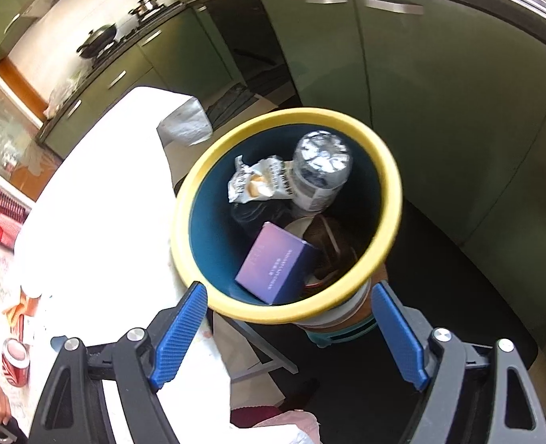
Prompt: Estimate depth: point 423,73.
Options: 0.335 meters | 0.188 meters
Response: 0.335 meters

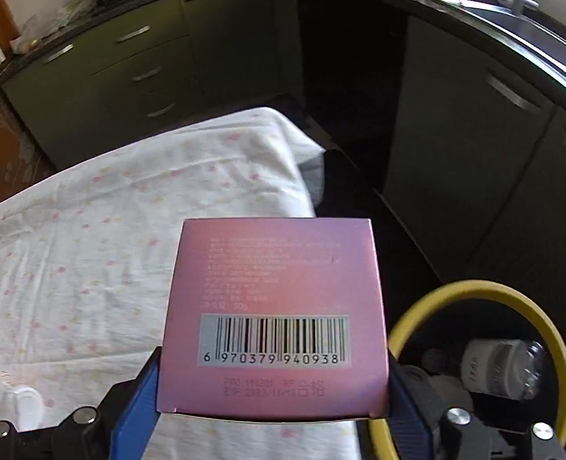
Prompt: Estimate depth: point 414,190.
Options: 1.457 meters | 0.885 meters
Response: 0.885 meters

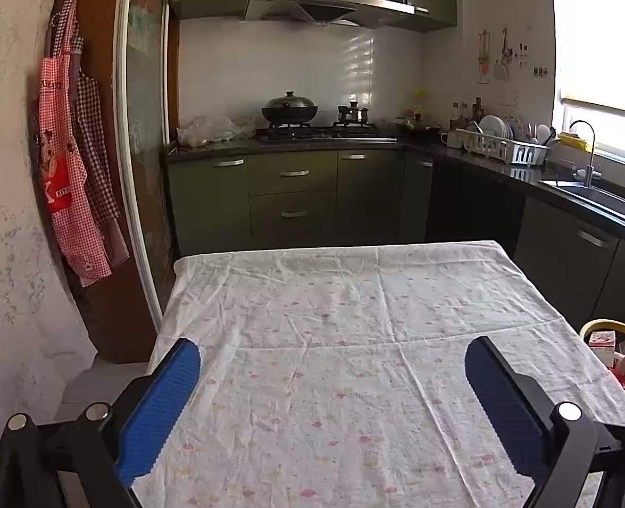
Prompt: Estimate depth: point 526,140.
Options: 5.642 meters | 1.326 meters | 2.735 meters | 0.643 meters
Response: 1.326 meters

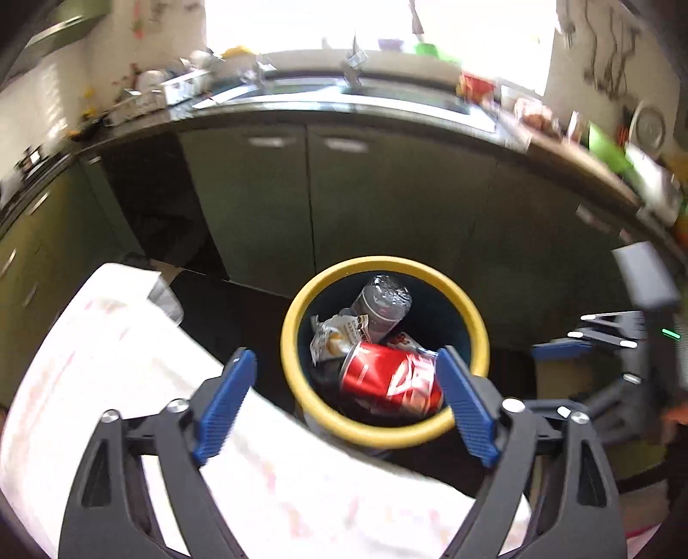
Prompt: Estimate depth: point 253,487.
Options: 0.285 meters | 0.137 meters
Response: 0.137 meters

